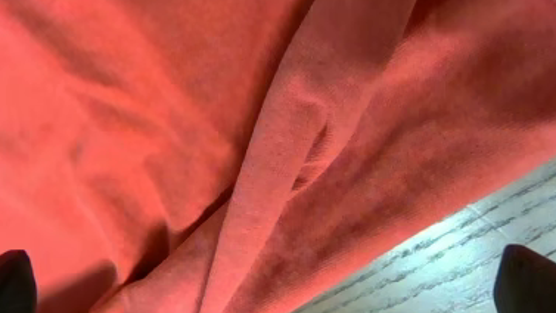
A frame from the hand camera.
1. What horizontal-and-vertical displacement aligns the gripper with the red cloth at (x=179, y=64)?
left 2.8 cm, up 1.9 cm
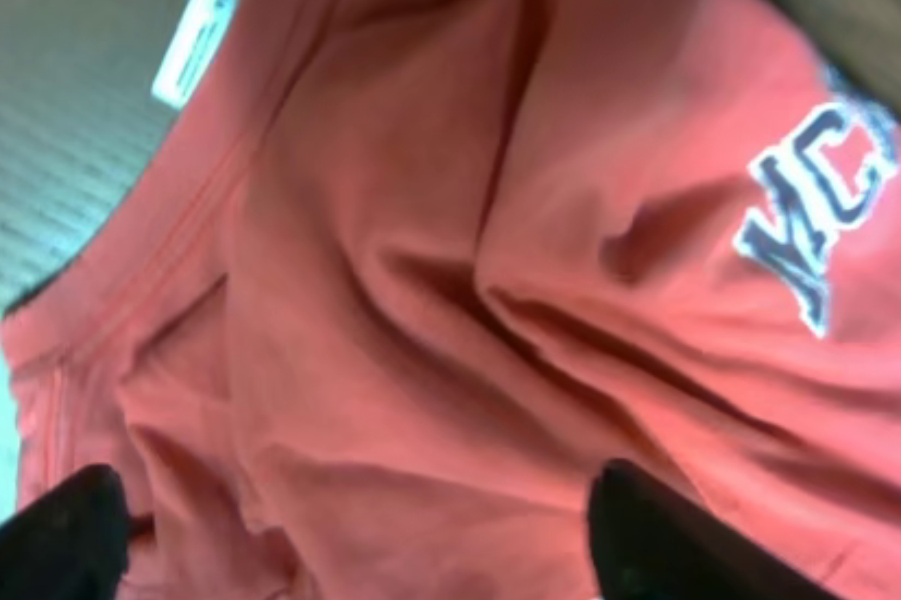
2. What horizontal-and-vertical displacement aligns the gripper with the white tag at (x=210, y=7)?
left 3.7 cm, up 4.8 cm
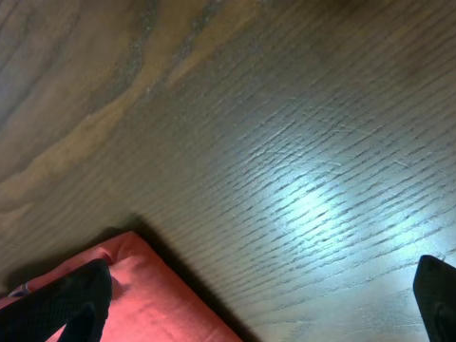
3. What horizontal-and-vertical displacement aligns the gripper with the red cloth at (x=159, y=313)?
left 6.7 cm, down 9.9 cm
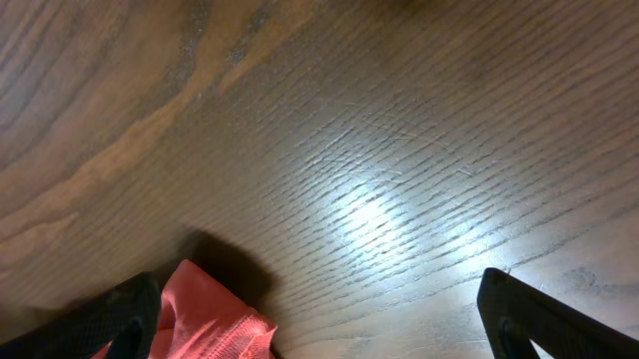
4. What horizontal-and-vertical displacement aligns the gripper with the red cloth at (x=212, y=328)?
left 6.0 cm, down 8.3 cm
